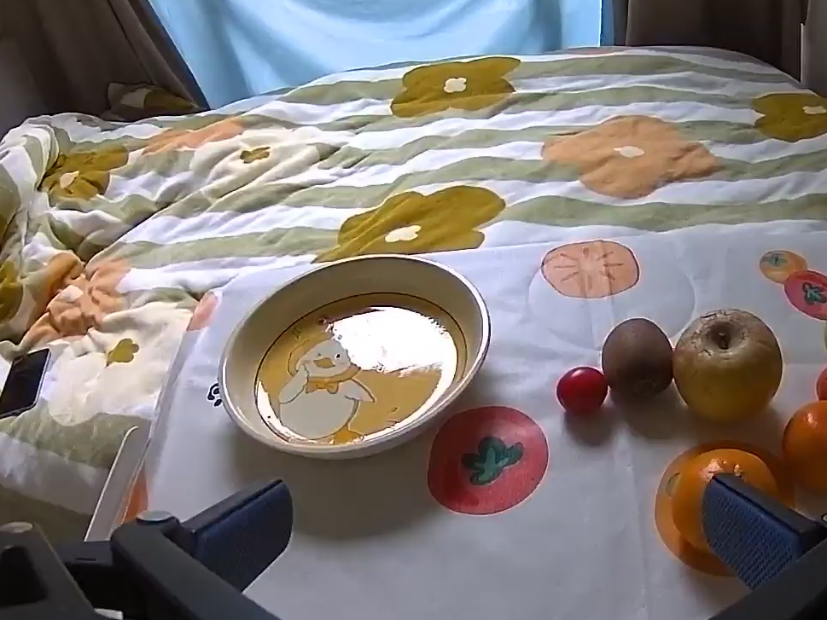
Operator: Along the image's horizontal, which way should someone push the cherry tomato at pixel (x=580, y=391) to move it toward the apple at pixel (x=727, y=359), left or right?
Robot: right
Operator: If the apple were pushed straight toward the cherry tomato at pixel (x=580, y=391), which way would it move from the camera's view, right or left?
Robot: left
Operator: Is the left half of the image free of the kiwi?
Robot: yes
